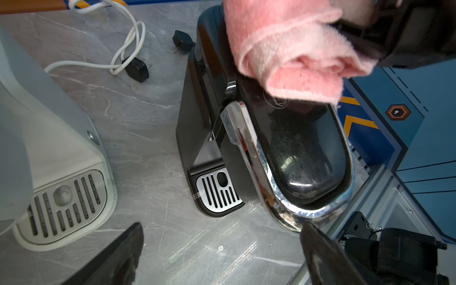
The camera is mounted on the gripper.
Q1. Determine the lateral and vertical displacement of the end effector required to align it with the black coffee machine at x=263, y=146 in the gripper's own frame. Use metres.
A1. right by 0.028 metres, then up by 0.035 metres

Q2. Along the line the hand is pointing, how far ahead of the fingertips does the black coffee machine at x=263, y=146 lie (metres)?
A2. about 0.033 metres

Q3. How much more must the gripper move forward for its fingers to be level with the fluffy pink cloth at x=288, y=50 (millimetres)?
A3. about 38 millimetres

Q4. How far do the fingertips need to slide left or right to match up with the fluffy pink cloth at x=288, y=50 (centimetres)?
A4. right by 3.7 centimetres

